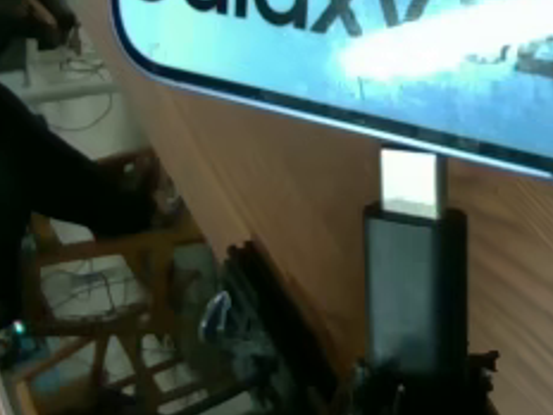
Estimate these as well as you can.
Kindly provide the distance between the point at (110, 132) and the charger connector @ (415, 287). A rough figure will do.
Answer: 295 centimeters
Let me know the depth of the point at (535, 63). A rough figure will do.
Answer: 7 centimeters
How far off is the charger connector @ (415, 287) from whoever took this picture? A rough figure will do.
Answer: 9 centimeters
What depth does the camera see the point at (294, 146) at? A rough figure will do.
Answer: 52 centimeters
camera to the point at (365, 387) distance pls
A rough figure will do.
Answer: 9 centimeters
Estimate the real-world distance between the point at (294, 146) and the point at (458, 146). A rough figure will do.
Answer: 44 centimeters
